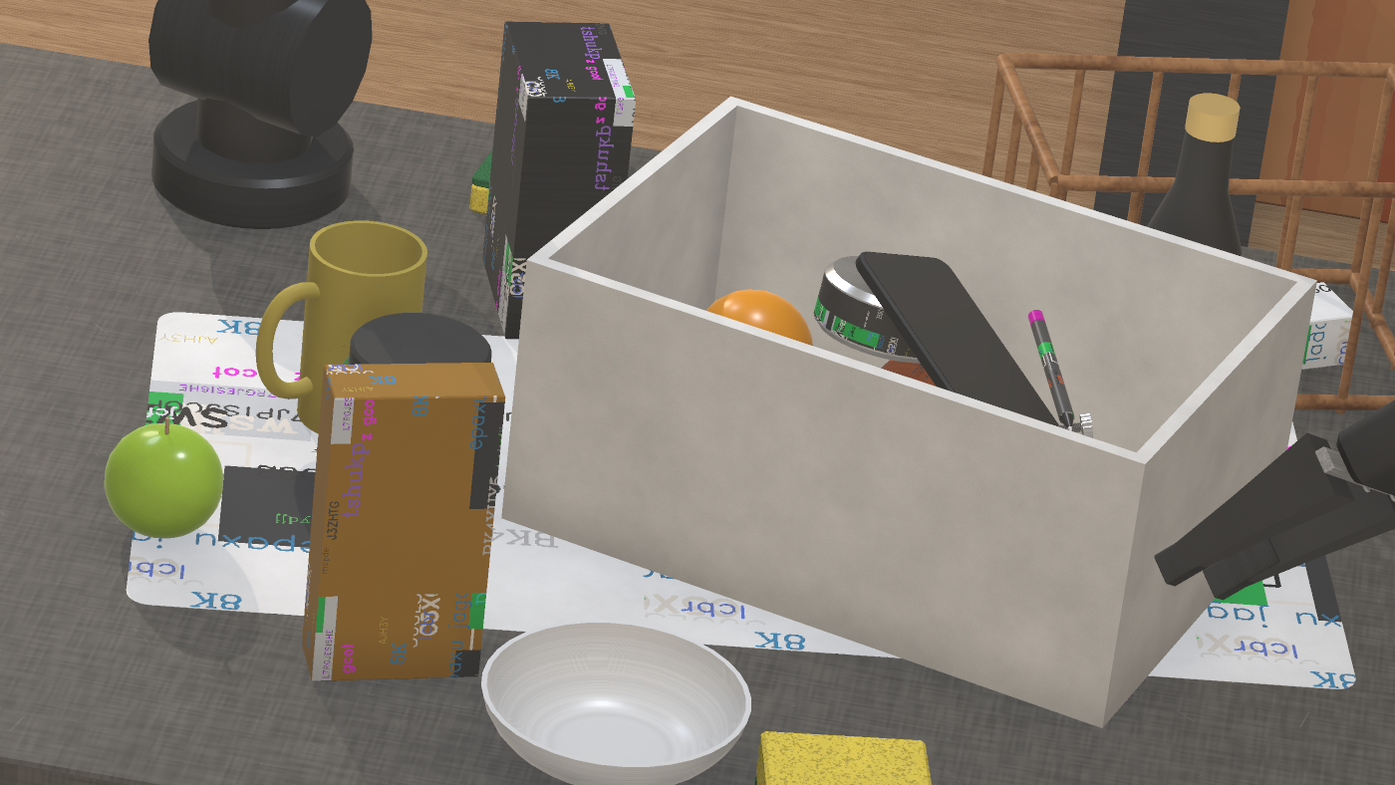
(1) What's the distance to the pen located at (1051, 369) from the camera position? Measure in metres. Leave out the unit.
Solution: 3.16
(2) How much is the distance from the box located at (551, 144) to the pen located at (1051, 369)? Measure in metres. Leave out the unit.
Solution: 0.36
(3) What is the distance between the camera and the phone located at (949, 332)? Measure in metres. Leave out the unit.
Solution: 3.15
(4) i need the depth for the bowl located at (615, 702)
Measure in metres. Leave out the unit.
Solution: 3.03
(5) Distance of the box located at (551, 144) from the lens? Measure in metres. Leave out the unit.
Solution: 3.33
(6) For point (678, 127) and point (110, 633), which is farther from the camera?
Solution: point (678, 127)
